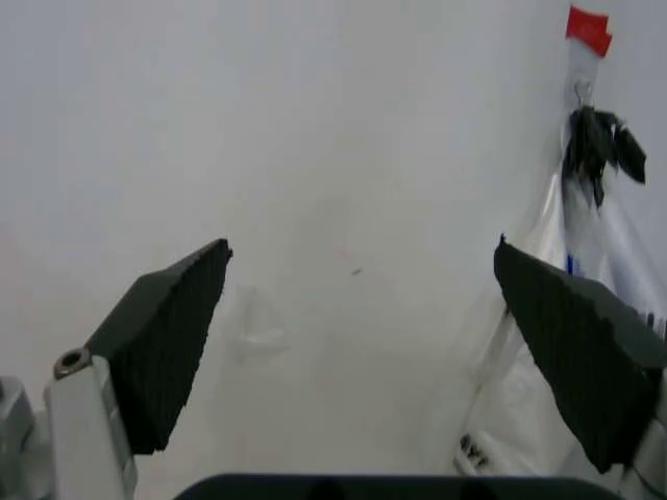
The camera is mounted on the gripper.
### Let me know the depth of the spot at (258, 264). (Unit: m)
The camera is 0.388 m from the spot at (258, 264).

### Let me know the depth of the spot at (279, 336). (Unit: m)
The camera is 0.402 m from the spot at (279, 336).

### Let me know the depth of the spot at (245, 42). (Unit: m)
The camera is 0.355 m from the spot at (245, 42).

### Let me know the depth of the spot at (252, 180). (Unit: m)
The camera is 0.375 m from the spot at (252, 180).

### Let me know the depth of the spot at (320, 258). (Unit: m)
The camera is 0.397 m from the spot at (320, 258).

